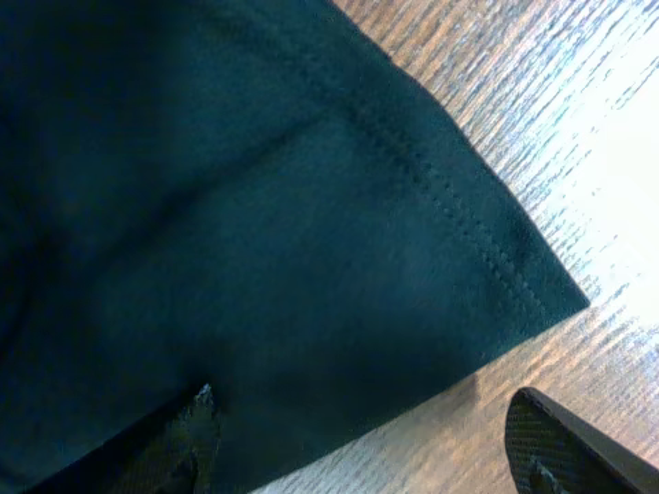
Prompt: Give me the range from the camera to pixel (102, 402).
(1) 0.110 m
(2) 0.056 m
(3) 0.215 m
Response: 1

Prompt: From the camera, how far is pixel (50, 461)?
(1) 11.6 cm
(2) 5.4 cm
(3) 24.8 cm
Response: 1

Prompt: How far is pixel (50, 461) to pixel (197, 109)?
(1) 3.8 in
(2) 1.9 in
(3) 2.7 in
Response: 1

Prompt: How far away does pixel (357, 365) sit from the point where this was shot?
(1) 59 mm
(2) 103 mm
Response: 2

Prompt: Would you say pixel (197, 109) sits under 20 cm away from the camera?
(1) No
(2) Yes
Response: 2

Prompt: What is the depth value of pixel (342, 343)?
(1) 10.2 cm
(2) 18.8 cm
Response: 1

